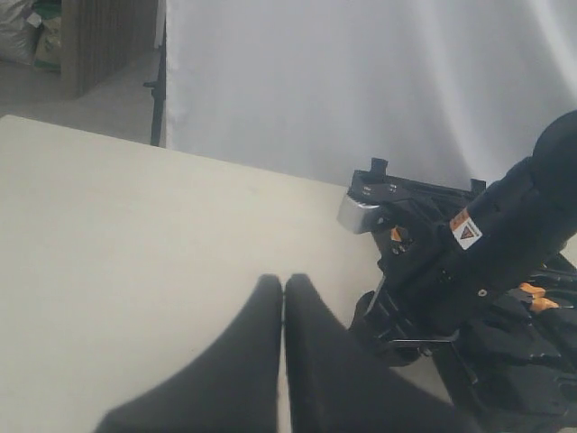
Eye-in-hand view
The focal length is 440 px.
Question: Is point [407, 164] less than 100 cm out from the lens? Format: JSON
Answer: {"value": true}

Question: What is the distance between the camera and point [230, 76] (centimetres)? Format: JSON
Answer: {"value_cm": 67.1}

Question: Distance between point [18, 188] and point [90, 119] please
[centimetres] Format: JSON
Answer: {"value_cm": 161.6}

Question: Which object, point [46, 206] or point [90, 119], has more distance to the camera? Format: JSON
Answer: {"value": "point [90, 119]"}

Question: Find which of point [66, 135] and point [119, 256] lies farther from the camera. Format: JSON
Answer: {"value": "point [66, 135]"}

